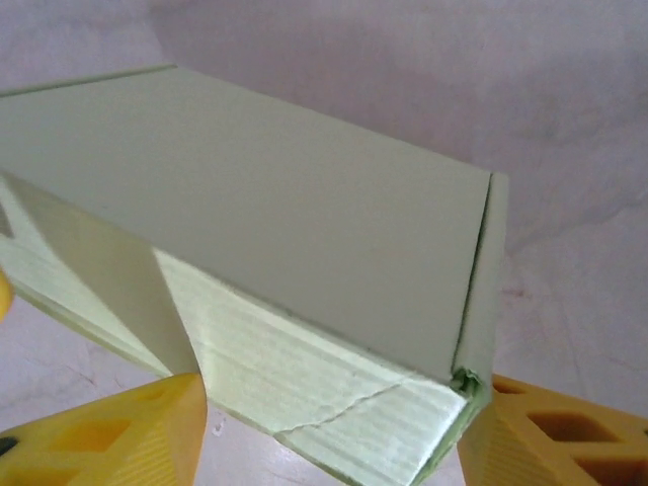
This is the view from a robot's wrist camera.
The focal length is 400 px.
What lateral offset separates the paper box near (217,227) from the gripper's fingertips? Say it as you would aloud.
Left by twenty-three millimetres

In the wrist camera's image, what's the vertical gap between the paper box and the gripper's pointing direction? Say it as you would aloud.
Up by thirty-nine millimetres

